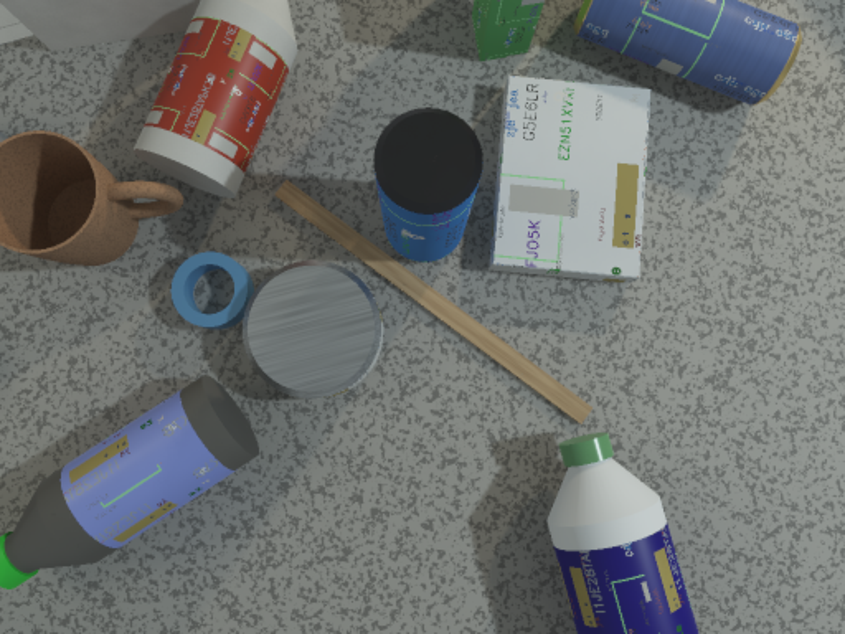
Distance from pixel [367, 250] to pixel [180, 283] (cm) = 12 centimeters
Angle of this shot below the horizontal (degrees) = 84°
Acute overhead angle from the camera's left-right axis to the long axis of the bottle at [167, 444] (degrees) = 34°
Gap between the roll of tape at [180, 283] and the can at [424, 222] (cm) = 9 centimeters
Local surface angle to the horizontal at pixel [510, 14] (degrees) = 90°
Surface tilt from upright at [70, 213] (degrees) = 90°
